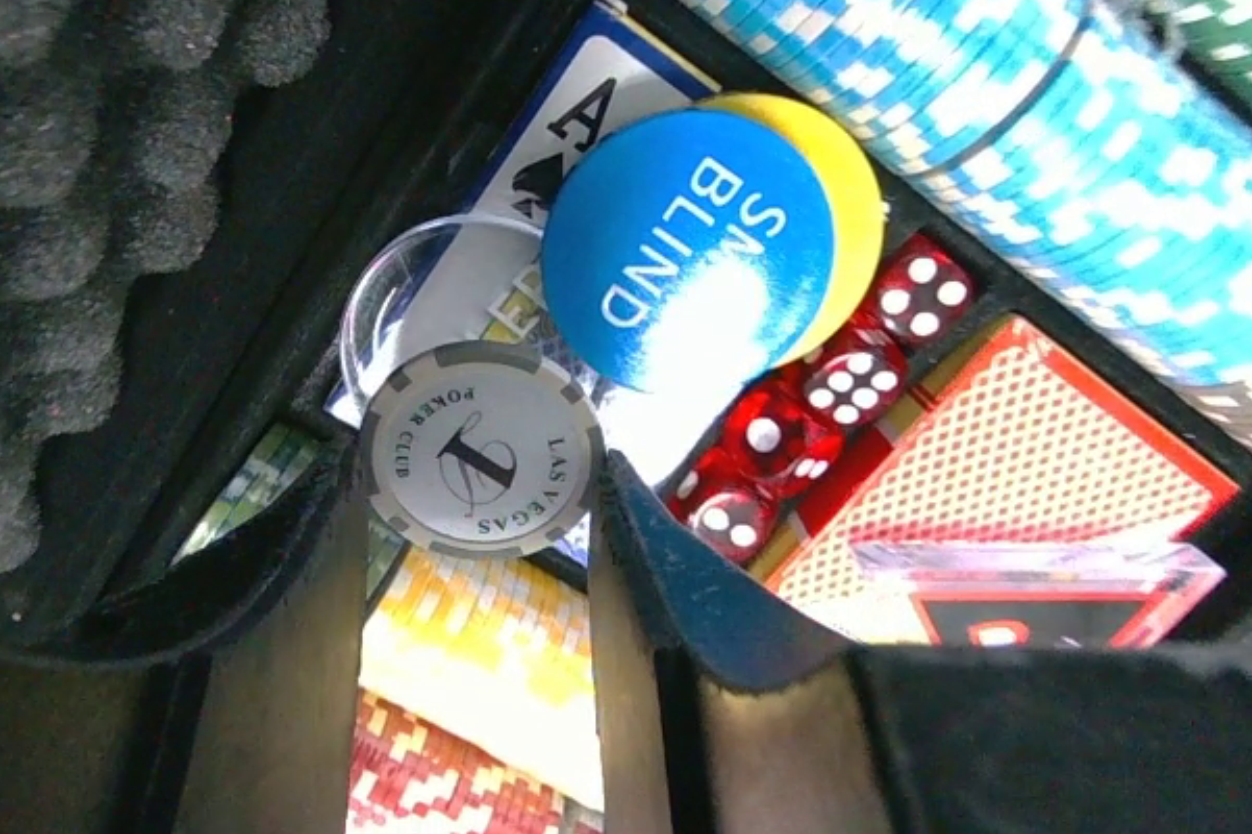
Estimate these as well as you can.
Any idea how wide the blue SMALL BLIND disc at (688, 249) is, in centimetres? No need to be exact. Approximately 5 cm.
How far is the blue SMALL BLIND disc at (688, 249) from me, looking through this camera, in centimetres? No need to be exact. Its depth is about 15 cm.
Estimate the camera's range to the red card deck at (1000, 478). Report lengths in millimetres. 180 mm.
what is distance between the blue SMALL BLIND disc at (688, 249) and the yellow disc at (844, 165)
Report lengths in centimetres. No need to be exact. The distance is about 3 cm.
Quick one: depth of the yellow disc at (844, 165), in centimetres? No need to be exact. It's about 15 cm away.
